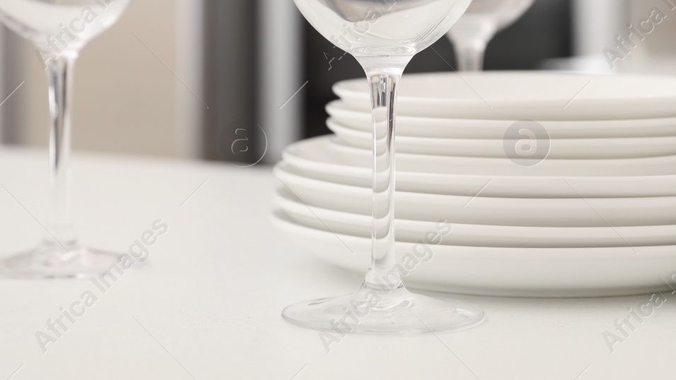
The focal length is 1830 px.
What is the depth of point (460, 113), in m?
0.780
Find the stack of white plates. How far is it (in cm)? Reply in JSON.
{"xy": [523, 184], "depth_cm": 75.3}
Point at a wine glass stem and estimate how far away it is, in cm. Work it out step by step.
Location: (382, 179)
Edges: (382, 289), (384, 67)
Size in the image = sqrt((384 - 382)^2 + (289 - 67)^2) = 222 px
Physical size ≈ 8.7 cm
Distance from the camera = focal length * physical size / size in the image = 1830 * 8.7 / 222 = 71.7 cm
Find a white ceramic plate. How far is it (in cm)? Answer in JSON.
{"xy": [525, 266], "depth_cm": 73.8}
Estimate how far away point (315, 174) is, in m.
0.814
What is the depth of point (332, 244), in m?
0.778
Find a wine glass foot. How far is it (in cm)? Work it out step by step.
Location: (383, 315)
Edges: (283, 312), (483, 315)
Size in the image = sqrt((483 - 283)^2 + (315 - 312)^2) = 200 px
Physical size ≈ 7.9 cm
Distance from the camera = focal length * physical size / size in the image = 1830 * 7.9 / 200 = 72.3 cm
